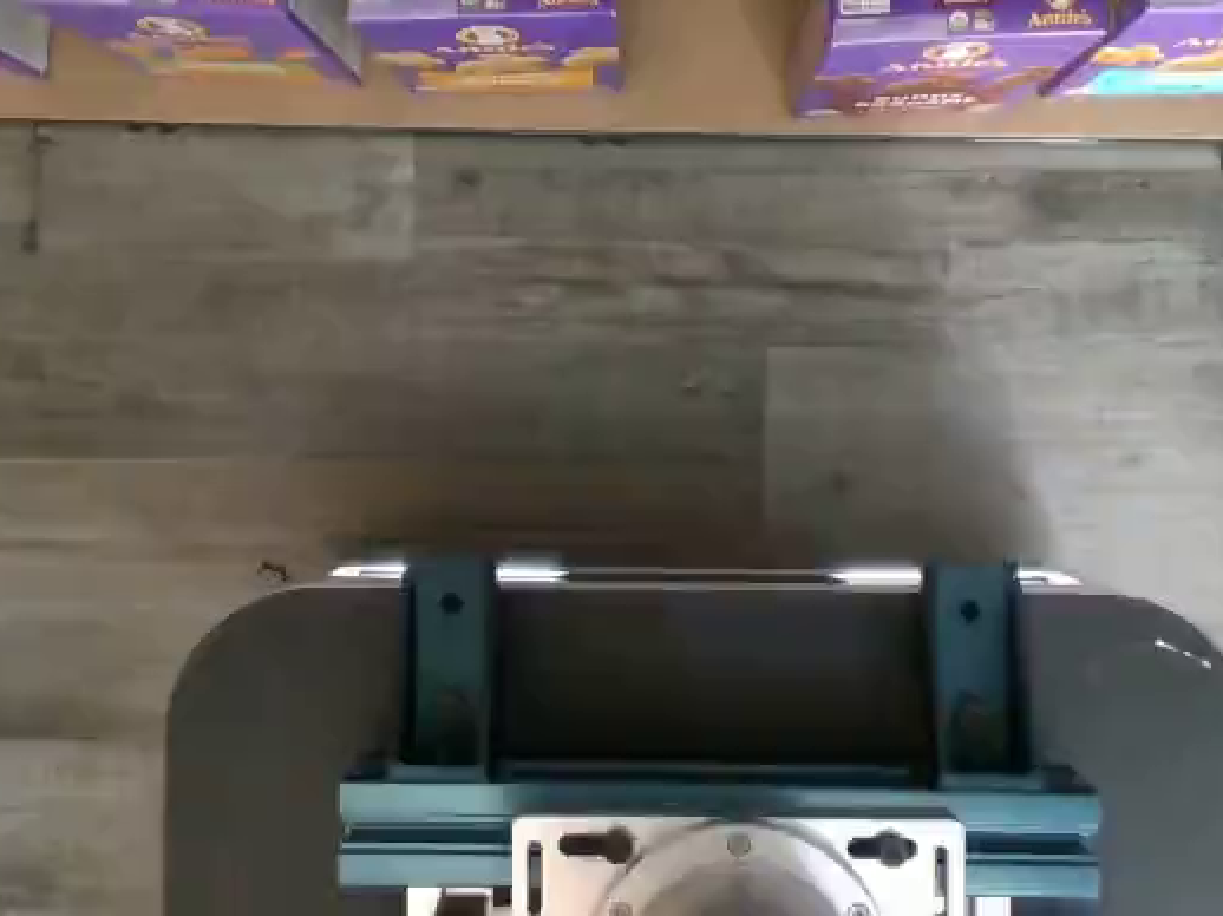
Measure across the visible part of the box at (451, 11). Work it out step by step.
Physical size: about 13.5 cm
Endpoints: (352, 13), (614, 8)
Size in the image = sqrt((614 - 352)^2 + (13 - 8)^2) = 262 px
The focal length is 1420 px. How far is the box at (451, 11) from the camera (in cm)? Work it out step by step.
Depth = focal length * physical size / size in the image = 1420 * 13.5 / 262 = 73.2 cm
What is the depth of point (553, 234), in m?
1.003
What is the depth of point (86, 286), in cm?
101.6
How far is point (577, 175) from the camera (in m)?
1.003
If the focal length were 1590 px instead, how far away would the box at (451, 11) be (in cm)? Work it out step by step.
Depth = focal length * physical size / size in the image = 1590 * 13.5 / 262 = 81.9 cm
